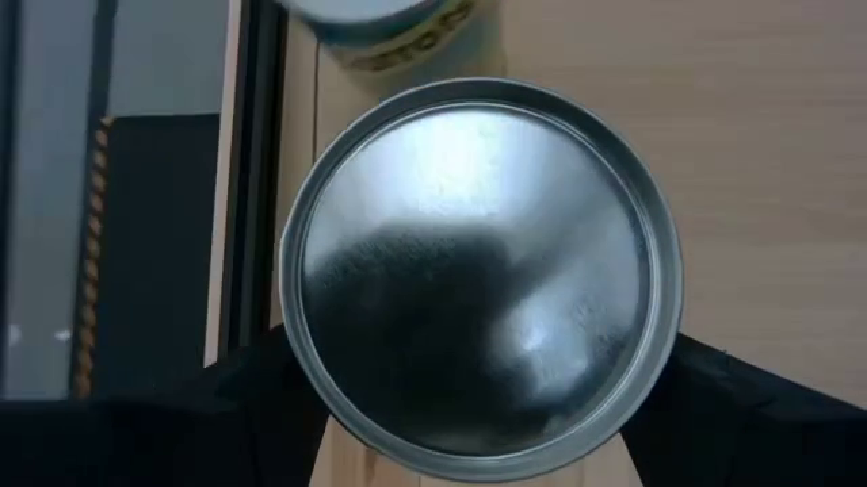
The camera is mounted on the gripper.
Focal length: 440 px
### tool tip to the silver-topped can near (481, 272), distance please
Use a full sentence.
The gap from the gripper tips to the silver-topped can near (481, 272) is around 3.6 cm.

